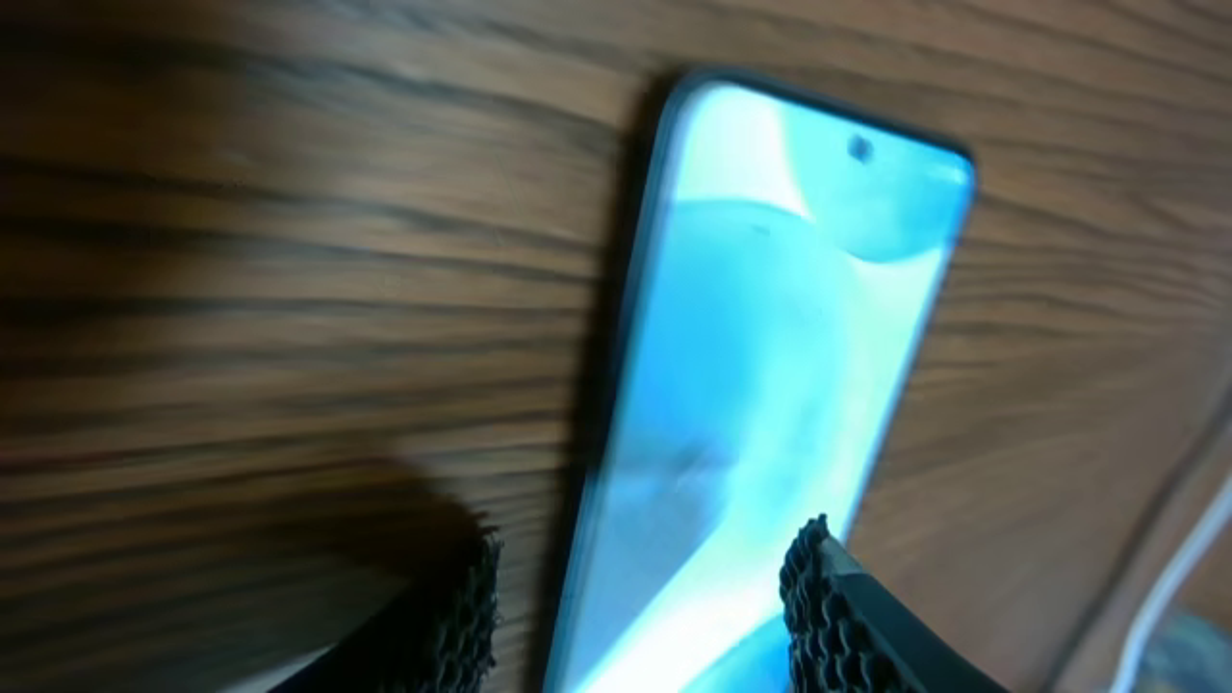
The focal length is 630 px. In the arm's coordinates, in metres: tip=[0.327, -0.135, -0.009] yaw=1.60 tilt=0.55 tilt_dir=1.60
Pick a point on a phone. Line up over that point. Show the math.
Phone: pixel (770, 366)
Going straight down, the gripper lands at: (601, 557)
Offset right in the image ≈ 0.032 m
Offset up in the image ≈ 0.025 m
Image right, in the arm's axes = (cos(yaw), sin(yaw)) = (cos(1.60), sin(1.60)) = (-0.029, 1.000)
Image up, in the arm's axes = (-sin(yaw), cos(yaw)) = (-1.000, -0.029)
Move = offset right × image right + offset up × image up = 0.032 × (-0.029, 1.000) + 0.025 × (-1.000, -0.029) = (-0.026, 0.031) m
Target = tip + move = (0.327, -0.135) + (-0.026, 0.031) = (0.301, -0.104) m
Distance to move = √((-0.026)² + 0.031²) = 0.040 m
Already lined up (within 0.02 m)? 0.040 ≥ 0.02, so no
